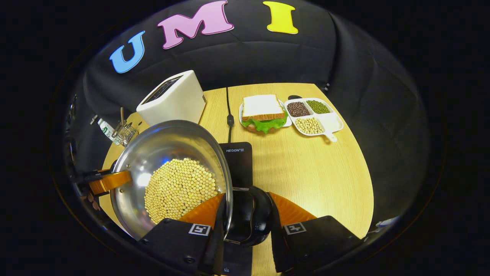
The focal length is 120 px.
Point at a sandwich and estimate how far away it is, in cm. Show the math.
Location: (264, 116)
Endpoints: (241, 115), (286, 113)
Apparent size = √((286 - 241)² + (115 - 113)²) = 45 px
Actual size ≈ 10.7 cm
Depth = focal length × actual size / apparent size = 120 × 10.7 / 45 = 28.5 cm
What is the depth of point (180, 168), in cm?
20.1
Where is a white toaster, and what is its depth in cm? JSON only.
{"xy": [174, 102], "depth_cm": 24.4}
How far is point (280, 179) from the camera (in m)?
0.227
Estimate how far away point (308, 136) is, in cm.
27.9
